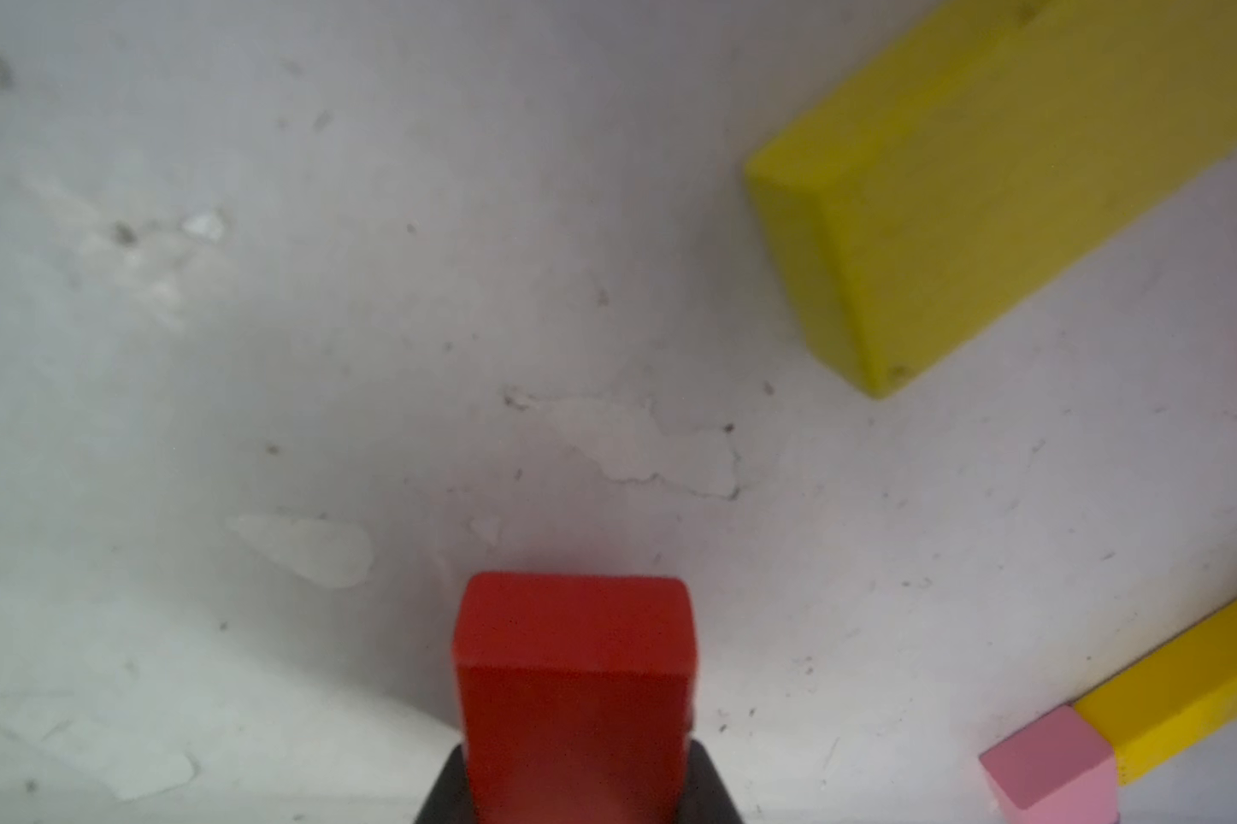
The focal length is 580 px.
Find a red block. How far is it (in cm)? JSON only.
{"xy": [574, 651], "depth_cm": 6.9}
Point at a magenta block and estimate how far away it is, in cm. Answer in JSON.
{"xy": [1052, 768], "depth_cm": 16.0}
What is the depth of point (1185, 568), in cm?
14.4
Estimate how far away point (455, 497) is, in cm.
7.9
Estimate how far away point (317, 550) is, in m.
0.077
